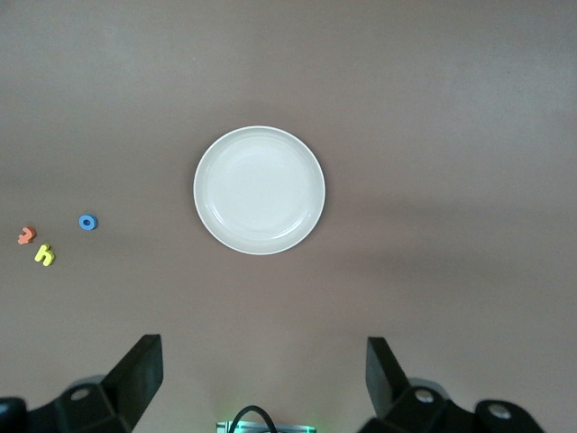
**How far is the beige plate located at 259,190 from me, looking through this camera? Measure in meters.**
0.549 m

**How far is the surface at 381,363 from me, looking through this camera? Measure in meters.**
0.124 m

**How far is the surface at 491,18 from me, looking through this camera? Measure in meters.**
0.489 m

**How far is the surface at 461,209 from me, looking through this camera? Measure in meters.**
0.565 m

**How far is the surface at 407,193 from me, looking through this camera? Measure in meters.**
0.556 m

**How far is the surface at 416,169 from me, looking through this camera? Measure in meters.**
0.546 m

